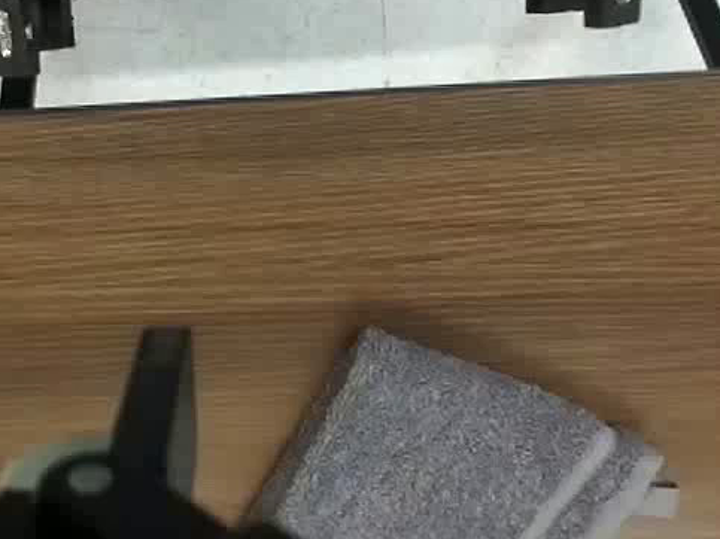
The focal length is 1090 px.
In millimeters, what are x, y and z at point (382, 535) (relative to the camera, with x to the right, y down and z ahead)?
(12, 147, 607)

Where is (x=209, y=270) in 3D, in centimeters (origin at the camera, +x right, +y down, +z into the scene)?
(-7.8, 0.0, 55.9)

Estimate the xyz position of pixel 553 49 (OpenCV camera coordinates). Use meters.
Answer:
(0.214, -0.245, 1.219)

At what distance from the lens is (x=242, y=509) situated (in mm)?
609

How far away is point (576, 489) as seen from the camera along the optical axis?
0.609 metres

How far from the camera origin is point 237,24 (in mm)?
1176

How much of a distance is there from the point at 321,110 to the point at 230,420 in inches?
6.95

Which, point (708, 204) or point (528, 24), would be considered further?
point (528, 24)

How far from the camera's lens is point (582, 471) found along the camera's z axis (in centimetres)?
60.1

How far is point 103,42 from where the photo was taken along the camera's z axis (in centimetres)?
117.0

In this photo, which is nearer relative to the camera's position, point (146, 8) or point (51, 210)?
point (51, 210)

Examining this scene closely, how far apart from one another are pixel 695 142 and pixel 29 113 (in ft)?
1.087

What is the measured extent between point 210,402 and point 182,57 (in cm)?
68.1

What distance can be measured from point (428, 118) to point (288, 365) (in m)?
0.150

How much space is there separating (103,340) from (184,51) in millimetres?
676

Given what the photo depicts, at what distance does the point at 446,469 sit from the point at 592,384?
92 millimetres

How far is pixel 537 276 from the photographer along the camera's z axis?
1.889 feet

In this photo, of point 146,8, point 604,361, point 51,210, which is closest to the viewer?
point 51,210

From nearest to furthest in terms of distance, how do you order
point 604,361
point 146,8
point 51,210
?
point 51,210, point 604,361, point 146,8

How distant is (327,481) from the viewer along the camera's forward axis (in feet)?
1.917

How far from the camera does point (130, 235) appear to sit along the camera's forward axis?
1.797 ft

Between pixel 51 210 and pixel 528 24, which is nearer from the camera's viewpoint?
pixel 51 210

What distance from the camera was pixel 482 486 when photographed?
603 millimetres
